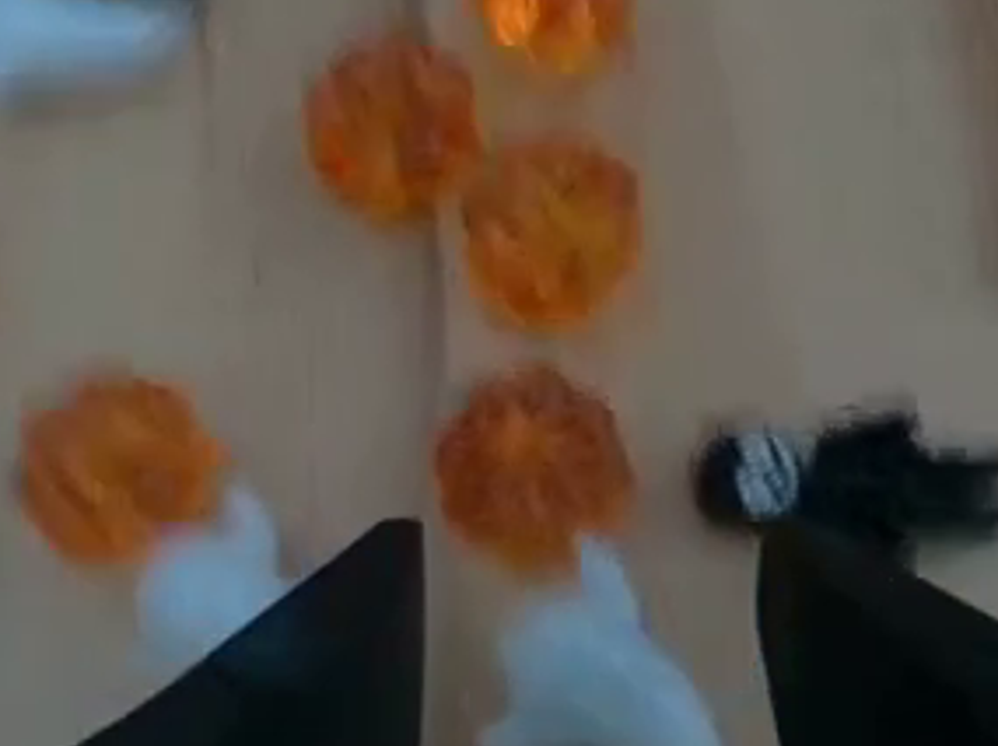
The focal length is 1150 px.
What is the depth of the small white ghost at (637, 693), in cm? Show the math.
Actual span ≈ 2.5 cm
Edge pixels: (510, 631), (717, 733)
Apparent span = √((717 − 510)² + (733 − 631)²) = 231 px
Depth = focal length × actual span ÷ apparent span = 1150 × 2.5 ÷ 231 = 12.4 cm
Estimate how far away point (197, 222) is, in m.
0.15
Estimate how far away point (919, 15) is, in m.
0.16
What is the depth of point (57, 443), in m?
0.14
